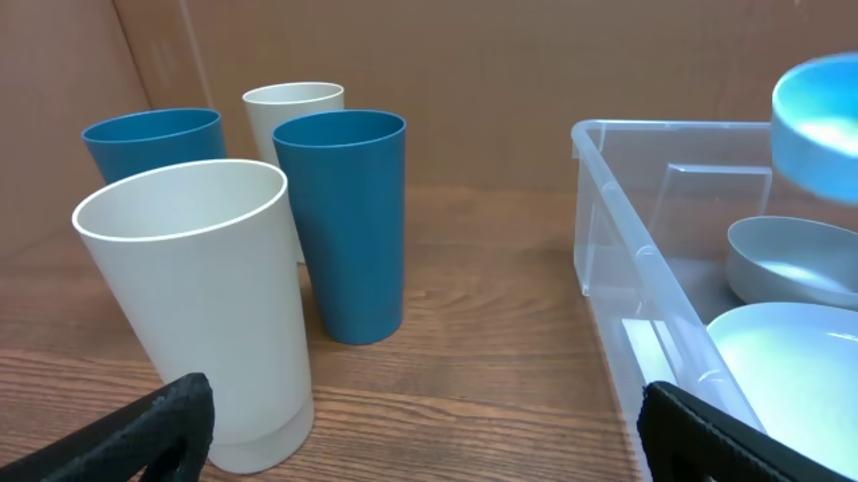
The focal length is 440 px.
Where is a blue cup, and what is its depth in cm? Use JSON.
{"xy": [341, 146], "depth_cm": 25.5}
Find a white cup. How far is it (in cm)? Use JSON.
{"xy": [204, 243], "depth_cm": 17.3}
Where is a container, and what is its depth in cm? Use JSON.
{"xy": [677, 178], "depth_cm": 39.8}
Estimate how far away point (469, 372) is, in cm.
32.0
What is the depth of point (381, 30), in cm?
53.4
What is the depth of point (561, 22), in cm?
49.8
